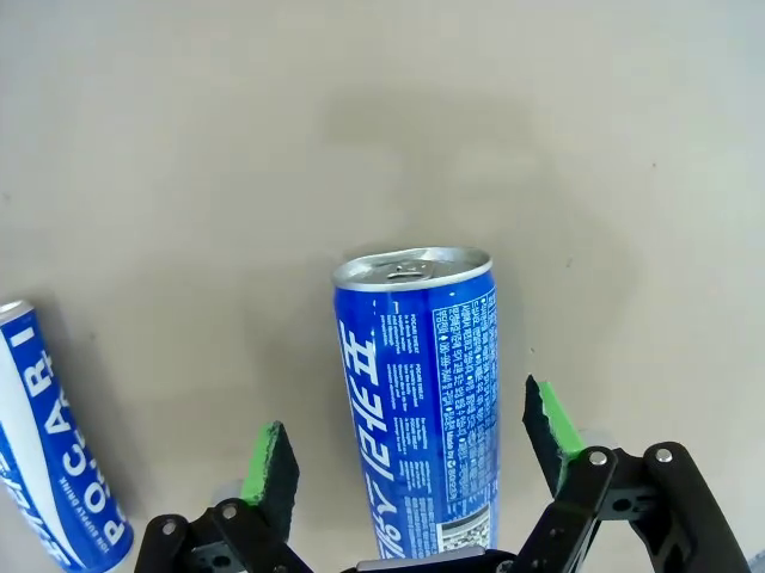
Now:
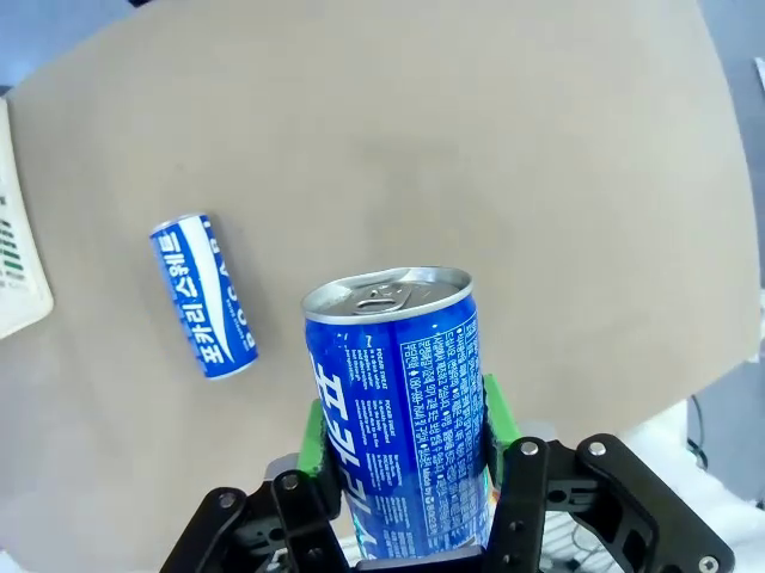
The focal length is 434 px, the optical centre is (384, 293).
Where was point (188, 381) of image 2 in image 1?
hidden
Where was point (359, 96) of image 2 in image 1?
[360, 79]
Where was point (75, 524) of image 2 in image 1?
out of view
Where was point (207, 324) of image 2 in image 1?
[34, 513]
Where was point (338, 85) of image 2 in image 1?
[317, 47]
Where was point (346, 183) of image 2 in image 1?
[300, 283]
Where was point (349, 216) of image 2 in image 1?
[300, 355]
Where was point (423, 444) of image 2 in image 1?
moved
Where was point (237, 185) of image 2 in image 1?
[86, 251]
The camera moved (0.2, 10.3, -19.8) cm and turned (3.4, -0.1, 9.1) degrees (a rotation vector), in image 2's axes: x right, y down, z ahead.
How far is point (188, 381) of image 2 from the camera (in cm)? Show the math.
Match in image 1: hidden, so can't triangulate
Depth by eye ≈ 37.4 cm
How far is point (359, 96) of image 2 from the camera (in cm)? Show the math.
Match in image 1: (360, 79)
Lens distortion: too large to triangulate
Depth by eye ≈ 34.1 cm
